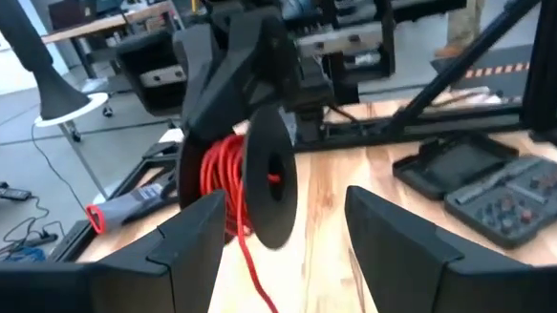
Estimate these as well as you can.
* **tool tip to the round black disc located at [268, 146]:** 0.040 m
